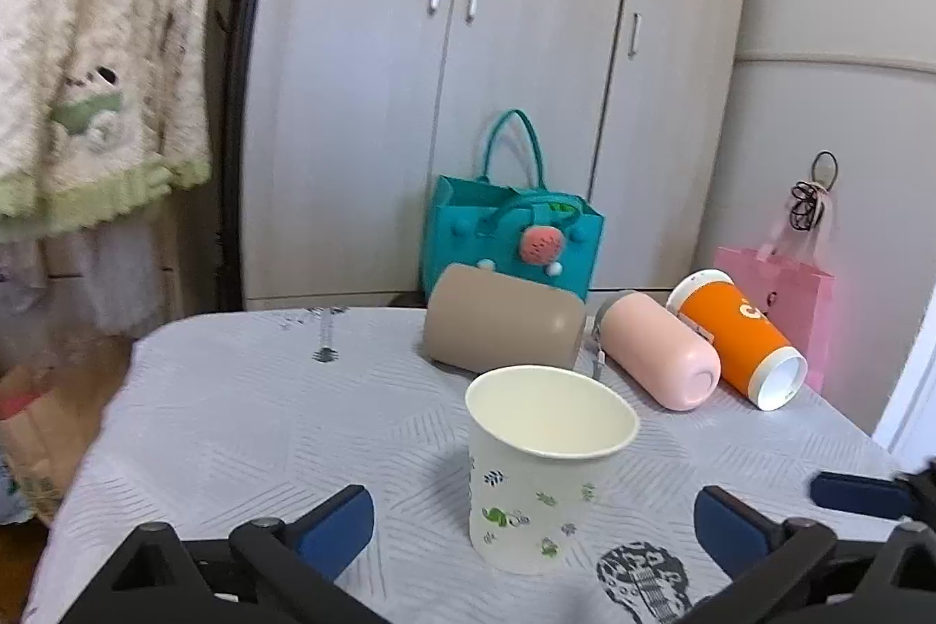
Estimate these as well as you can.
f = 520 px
To bring the pink cup at pixel (662, 353) horizontally closer to the tan cylinder at pixel (485, 318), is moving it leftward in the image the wrong way? No
Which way, left or right in the image, would the pink cup at pixel (662, 353) be shoved if the tan cylinder at pixel (485, 318) were pushed straight into it? Right
Moving the pink bag at pixel (793, 291) the greatest distance sideways to touch a side border, which border, right or left, would it touch? Left
